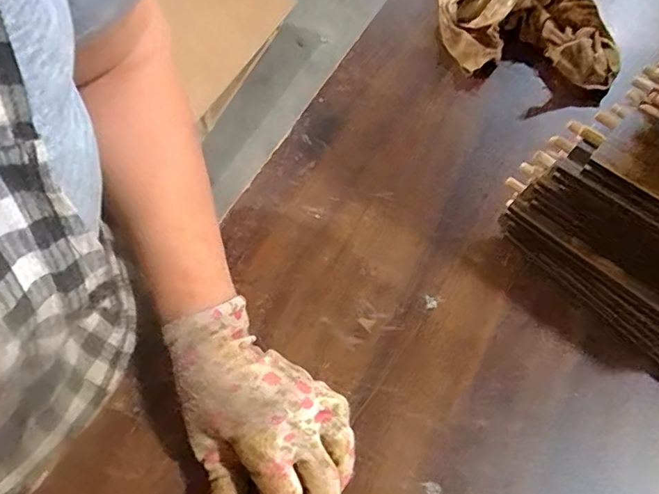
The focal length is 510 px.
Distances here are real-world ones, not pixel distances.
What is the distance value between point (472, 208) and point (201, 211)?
0.758 ft

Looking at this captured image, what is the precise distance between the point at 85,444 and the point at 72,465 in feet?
0.048

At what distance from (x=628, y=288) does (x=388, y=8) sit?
42.2cm

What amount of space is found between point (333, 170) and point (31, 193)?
305 mm

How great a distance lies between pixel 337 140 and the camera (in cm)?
49.1

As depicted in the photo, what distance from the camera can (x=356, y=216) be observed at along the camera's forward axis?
448mm

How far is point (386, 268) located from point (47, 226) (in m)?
0.266

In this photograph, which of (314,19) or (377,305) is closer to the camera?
(377,305)

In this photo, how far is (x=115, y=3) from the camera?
0.878ft

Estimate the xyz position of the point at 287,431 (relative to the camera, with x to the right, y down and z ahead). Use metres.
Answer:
(-0.025, 0.111, 0.309)

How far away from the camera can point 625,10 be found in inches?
24.93

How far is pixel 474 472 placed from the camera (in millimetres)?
344

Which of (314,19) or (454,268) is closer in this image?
(454,268)

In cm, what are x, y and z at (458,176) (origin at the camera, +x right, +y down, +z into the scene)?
(12.0, -6.6, 46.7)

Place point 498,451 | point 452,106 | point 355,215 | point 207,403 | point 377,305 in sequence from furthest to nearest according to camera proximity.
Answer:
point 452,106
point 355,215
point 377,305
point 498,451
point 207,403

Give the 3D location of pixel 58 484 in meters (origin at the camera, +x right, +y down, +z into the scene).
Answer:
(-0.177, 0.156, 0.347)

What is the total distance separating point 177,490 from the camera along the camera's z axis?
0.344m

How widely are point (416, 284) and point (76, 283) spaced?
0.257m

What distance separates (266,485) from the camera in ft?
0.957

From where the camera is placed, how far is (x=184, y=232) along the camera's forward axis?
343 mm

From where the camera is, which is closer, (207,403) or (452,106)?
(207,403)

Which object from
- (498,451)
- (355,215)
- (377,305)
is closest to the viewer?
(498,451)

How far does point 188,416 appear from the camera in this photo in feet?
1.068
